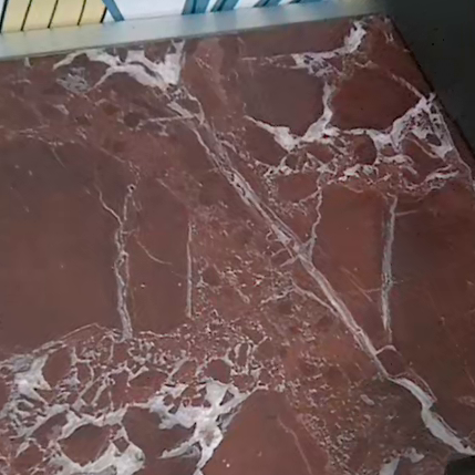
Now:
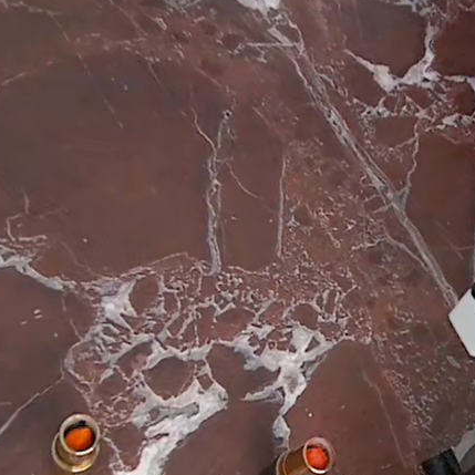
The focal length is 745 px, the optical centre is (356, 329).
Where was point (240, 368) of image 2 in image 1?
[156, 427]
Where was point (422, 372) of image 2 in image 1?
[337, 413]
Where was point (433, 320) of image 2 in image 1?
[345, 362]
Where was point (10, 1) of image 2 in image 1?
out of view
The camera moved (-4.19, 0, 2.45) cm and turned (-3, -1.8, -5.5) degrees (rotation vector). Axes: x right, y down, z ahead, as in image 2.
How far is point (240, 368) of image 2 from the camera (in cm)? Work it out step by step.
In image 1: (156, 427)
Lens distortion: small, but non-square pixels can throw off triangulation
Depth by eye ~ 41.4 cm
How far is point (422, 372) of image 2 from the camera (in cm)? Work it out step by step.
In image 1: (337, 413)
Lens distortion: small, but non-square pixels can throw off triangulation
Depth by eye ~ 46.2 cm
